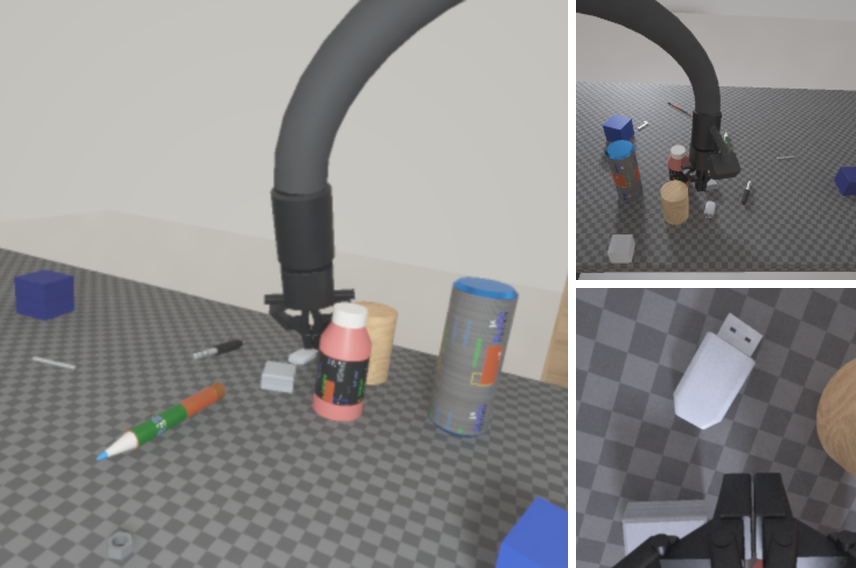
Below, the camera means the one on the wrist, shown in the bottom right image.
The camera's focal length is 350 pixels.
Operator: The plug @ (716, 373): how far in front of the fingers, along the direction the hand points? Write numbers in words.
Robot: thirty-three millimetres
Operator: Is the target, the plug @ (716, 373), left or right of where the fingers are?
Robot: left
